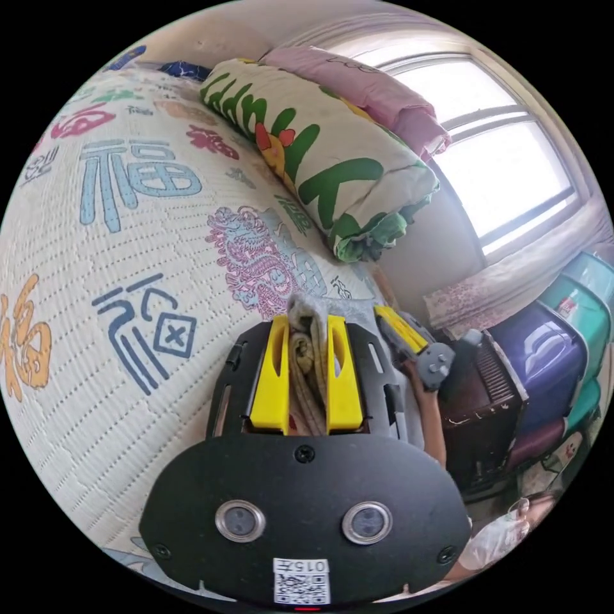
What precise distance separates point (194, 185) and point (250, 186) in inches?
5.89

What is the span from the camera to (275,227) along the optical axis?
0.904 ft

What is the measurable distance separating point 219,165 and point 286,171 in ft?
0.681

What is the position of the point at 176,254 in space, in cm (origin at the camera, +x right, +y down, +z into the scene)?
(-11.0, -4.8, 11.8)

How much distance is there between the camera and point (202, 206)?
164 millimetres

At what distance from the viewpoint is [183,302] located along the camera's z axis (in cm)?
10.9

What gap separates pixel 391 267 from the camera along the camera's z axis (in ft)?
3.452

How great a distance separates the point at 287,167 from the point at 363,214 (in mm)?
240

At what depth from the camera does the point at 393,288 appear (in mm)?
1088

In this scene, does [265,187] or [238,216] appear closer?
[238,216]

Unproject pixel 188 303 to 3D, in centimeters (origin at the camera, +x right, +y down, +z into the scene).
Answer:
(-8.8, -0.7, 11.2)

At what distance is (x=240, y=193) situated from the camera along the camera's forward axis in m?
0.243

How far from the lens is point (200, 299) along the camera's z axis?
12.1 centimetres

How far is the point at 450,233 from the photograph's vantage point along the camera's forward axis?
0.842 meters

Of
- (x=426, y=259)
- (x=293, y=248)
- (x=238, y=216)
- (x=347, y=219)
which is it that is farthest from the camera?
(x=426, y=259)

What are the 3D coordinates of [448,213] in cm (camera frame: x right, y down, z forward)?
(84.2, -61.4, 80.6)

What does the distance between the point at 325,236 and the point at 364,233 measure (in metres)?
0.119

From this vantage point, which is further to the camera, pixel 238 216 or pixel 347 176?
pixel 347 176

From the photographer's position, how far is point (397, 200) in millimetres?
332

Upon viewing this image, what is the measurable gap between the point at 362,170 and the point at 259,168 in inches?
10.93

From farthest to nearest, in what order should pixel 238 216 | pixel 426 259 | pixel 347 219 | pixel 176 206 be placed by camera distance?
pixel 426 259 > pixel 347 219 > pixel 238 216 > pixel 176 206

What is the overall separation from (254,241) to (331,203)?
0.260m

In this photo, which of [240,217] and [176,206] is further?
[240,217]
